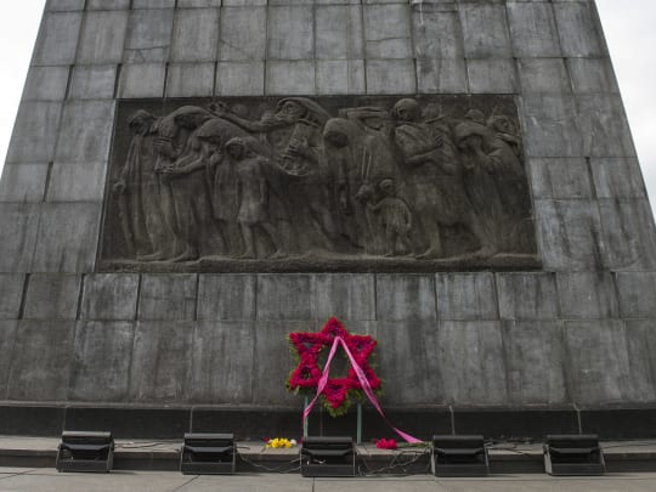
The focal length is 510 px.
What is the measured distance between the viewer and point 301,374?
341 inches

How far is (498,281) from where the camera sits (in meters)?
9.94

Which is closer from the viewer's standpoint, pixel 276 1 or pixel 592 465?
pixel 592 465

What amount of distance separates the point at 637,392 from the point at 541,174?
4.44 m

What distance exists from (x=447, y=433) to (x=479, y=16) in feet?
29.7

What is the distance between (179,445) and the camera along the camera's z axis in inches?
323

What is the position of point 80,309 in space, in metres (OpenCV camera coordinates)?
(-4.78, 1.22, 9.60)

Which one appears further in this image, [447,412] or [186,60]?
[186,60]

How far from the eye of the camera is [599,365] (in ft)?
31.4

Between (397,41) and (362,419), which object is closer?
(362,419)

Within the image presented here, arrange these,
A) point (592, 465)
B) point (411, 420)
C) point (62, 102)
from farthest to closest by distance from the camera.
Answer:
point (62, 102) > point (411, 420) > point (592, 465)

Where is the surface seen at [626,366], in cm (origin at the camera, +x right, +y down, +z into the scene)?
(540, 219, 959)

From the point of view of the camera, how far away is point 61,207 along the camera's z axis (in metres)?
10.2

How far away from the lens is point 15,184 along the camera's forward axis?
1042 centimetres

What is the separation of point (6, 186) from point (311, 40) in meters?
7.32

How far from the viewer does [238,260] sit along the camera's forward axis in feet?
32.6

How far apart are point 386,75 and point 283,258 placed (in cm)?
468

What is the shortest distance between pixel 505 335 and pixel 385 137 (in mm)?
4536

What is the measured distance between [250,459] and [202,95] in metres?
7.59

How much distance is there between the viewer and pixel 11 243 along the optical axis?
10026 mm

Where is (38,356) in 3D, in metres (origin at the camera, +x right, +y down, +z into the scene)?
(-5.47, 2.09, 9.34)

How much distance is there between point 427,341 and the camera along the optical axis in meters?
9.55

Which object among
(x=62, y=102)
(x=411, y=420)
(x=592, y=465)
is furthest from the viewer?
(x=62, y=102)
